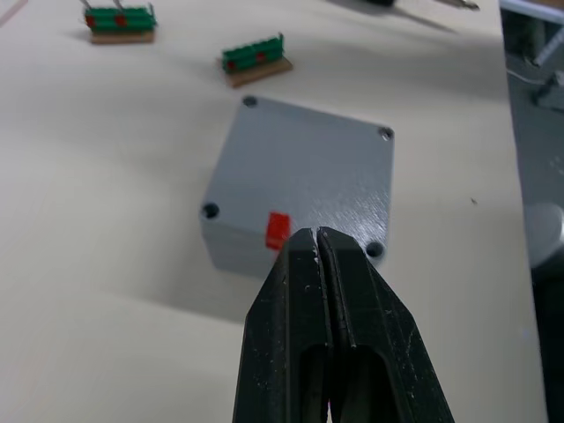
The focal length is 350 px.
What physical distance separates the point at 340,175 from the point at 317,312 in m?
0.093

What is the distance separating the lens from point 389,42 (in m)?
0.291

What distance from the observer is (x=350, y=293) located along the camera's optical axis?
2.58 inches

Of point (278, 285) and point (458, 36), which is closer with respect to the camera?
point (278, 285)

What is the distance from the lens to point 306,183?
0.143 metres

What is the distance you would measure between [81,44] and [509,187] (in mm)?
317

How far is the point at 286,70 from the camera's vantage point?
25.6cm

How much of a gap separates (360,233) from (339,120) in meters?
0.058

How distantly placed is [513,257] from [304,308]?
194 mm

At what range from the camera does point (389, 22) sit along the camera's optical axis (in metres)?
0.306

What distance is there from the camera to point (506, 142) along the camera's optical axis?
0.822 feet

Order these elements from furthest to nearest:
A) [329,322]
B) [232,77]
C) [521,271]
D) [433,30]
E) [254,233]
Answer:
[433,30]
[232,77]
[521,271]
[254,233]
[329,322]

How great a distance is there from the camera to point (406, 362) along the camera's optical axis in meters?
0.056

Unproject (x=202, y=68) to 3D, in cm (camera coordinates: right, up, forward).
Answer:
(-5.8, 10.3, 24.9)

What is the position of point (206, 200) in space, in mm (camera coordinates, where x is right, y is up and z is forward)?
(-29, 4, 135)

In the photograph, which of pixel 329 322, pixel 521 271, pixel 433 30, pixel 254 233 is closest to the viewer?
pixel 329 322

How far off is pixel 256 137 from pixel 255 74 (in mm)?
113

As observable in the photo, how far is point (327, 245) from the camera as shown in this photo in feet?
0.258

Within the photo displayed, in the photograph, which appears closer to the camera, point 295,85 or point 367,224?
point 367,224

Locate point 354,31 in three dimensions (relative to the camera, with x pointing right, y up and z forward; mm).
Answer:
(62, 153, 293)

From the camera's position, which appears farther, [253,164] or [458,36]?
[458,36]

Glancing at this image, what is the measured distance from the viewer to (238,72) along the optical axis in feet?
0.804

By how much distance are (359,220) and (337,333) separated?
3.20 inches
